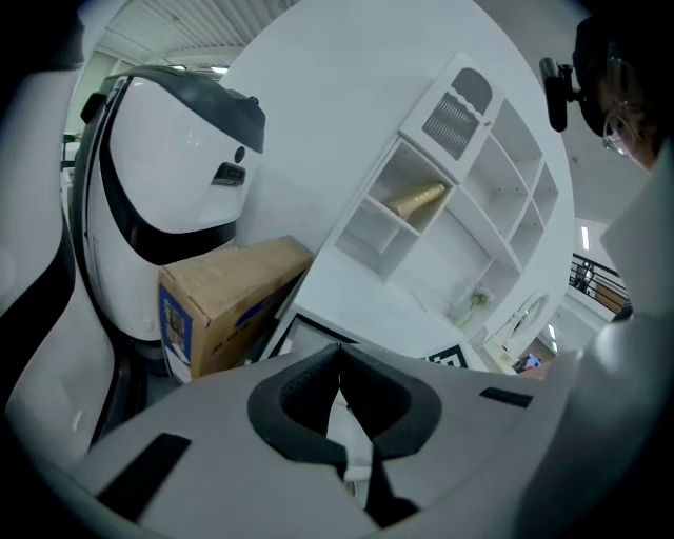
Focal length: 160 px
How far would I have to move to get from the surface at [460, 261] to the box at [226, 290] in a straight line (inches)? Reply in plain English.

As the crow flies, the surface at [460, 261] to the box at [226, 290] is 47.2 inches.

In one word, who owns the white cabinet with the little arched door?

Unknown

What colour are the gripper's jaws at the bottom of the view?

Black

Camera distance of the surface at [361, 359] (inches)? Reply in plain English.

The distance from the camera to the surface at [361, 359] is 3.3 inches.

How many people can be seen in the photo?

There is one person, partly visible at the upper right.

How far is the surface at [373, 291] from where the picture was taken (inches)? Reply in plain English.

The photo places the surface at [373, 291] at a depth of 21.9 inches.

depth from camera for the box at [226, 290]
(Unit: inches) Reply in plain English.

The camera is separated from the box at [226, 290] by 11.5 inches.

